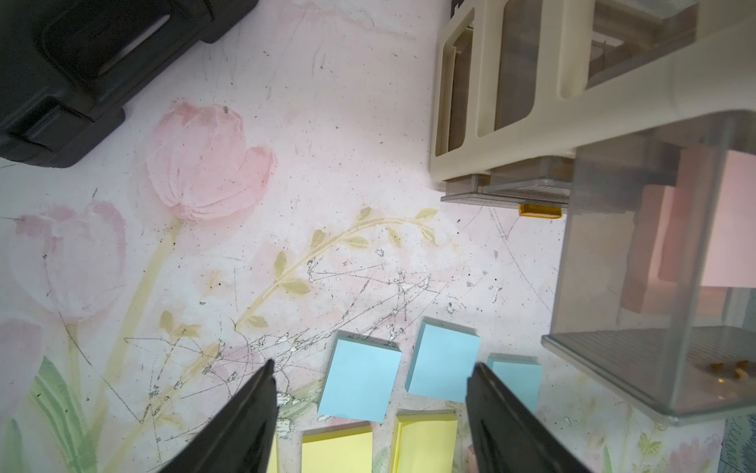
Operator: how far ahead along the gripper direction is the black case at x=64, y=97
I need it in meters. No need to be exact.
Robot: 0.14 meters
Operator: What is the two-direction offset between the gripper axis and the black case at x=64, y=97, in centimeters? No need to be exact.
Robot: 21 centimeters to the left, then 8 centimeters up
